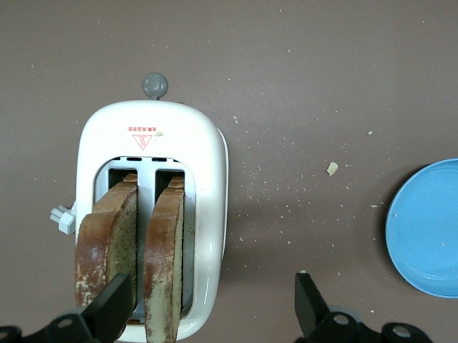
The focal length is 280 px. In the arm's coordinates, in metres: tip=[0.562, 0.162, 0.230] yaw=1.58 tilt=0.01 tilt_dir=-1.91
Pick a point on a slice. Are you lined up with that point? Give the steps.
Slice: pixel (162, 262)
Spot straight below the gripper: (221, 234)
Error right in the picture ≈ -0.032 m
Error up in the picture ≈ 0.008 m (as if seen from straight overhead; perspective puts the point's pixel below the landing spot)
Picture right, in the arm's axes = (cos(yaw), sin(yaw)) = (cos(1.58), sin(1.58)) = (-0.009, 1.000)
Picture up, in the arm's axes = (-sin(yaw), cos(yaw)) = (-1.000, -0.009)
Move = error right × picture right + error up × picture up = -0.032 × (-0.009, 1.000) + 0.008 × (-1.000, -0.009) = (-0.008, -0.032) m
Goal = tip + move = (0.562, 0.162) + (-0.008, -0.032) = (0.554, 0.130) m
Length of the move = √((-0.008)² + (-0.032)²) = 0.033 m
Lined up (within 0.02 m)? 0.033 ≥ 0.02, so no
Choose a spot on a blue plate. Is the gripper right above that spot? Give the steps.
Blue plate: pixel (422, 221)
Spot straight below the gripper: (221, 234)
Error right in the picture ≈ 0.286 m
Error up in the picture ≈ -0.031 m (as if seen from straight overhead; perspective puts the point's pixel above the landing spot)
Picture right, in the arm's axes = (cos(yaw), sin(yaw)) = (cos(1.58), sin(1.58)) = (-0.009, 1.000)
Picture up, in the arm's axes = (-sin(yaw), cos(yaw)) = (-1.000, -0.009)
Move = error right × picture right + error up × picture up = 0.286 × (-0.009, 1.000) + (-0.031) × (-1.000, -0.009) = (0.028, 0.286) m
Goal = tip + move = (0.562, 0.162) + (0.028, 0.286) = (0.590, 0.448) m
Length of the move = √(0.028² + 0.286²) = 0.287 m
Lined up (within 0.02 m)? 0.287 ≥ 0.02, so no
